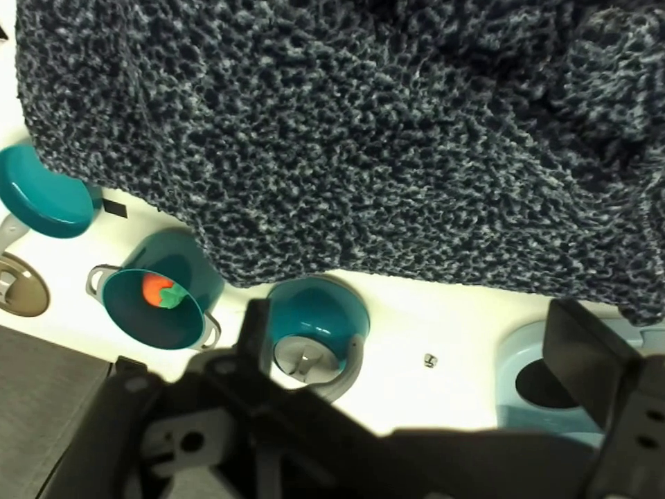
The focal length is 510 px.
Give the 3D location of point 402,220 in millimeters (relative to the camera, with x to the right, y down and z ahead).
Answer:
(52, -22, 384)

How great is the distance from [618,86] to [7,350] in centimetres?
127.4

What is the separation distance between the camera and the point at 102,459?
0.085 metres

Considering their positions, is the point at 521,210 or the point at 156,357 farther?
the point at 156,357

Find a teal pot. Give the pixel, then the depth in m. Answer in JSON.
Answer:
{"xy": [154, 312], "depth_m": 0.568}

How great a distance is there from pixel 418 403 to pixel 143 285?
374 millimetres

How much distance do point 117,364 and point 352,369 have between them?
394 millimetres

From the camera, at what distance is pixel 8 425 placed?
1.028m

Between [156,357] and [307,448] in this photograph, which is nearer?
[307,448]

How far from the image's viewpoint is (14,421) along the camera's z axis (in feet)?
3.409

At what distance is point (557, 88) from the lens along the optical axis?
0.303 m

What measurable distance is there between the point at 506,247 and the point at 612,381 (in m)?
0.268

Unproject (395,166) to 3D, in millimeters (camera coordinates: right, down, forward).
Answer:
(42, -57, 350)

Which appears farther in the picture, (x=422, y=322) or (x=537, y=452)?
(x=422, y=322)

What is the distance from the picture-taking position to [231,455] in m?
0.115

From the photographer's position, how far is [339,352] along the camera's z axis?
1.720ft

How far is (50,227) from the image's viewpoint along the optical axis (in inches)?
22.15

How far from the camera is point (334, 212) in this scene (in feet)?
1.245

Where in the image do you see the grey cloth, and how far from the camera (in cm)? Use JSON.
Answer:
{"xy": [347, 152], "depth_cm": 35.9}
